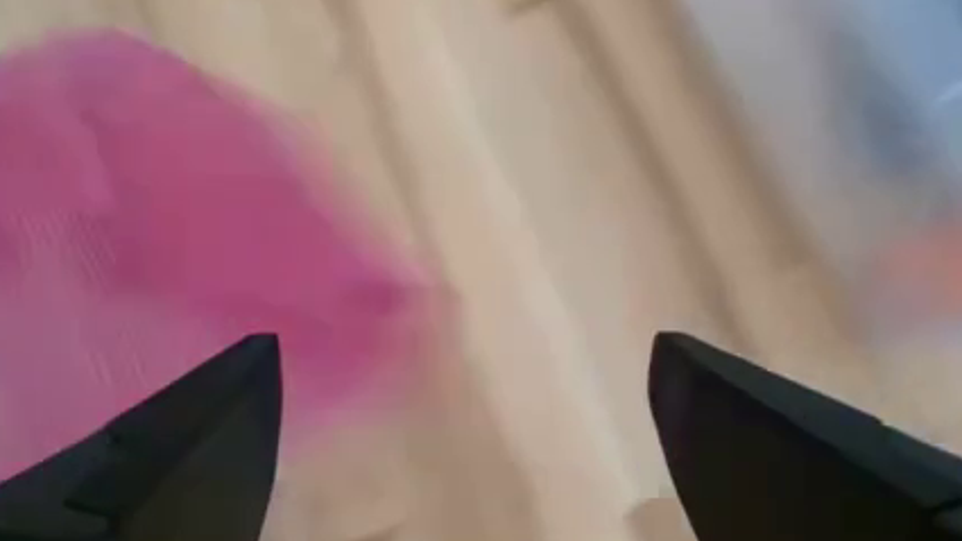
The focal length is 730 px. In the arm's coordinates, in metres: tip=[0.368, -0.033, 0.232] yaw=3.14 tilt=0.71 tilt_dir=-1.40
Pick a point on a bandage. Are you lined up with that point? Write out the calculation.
Bandage: at (1, 288)
Going straight down, the gripper lands at: (501, 458)
Gap right in the image ~ -0.243 m
Gap up in the image ~ 0.082 m
Image right, in the arm's axes = (cos(yaw), sin(yaw)) = (cos(3.14), sin(3.14)) = (-1.000, 0.002)
Image up, in the arm's axes = (-sin(yaw), cos(yaw)) = (-0.002, -1.000)
Move = gap right * image right + gap up * image up = -0.243 * (-1.000, 0.002) + 0.082 * (-0.002, -1.000) = (0.243, -0.082) m
Target = tip + move = (0.368, -0.033) + (0.243, -0.082) = (0.611, -0.115) m
Distance to move = sqrt(0.243**2 + (-0.082)**2) = 0.256 m
Lined up (within 0.02 m)? 0.256 >= 0.02, so no
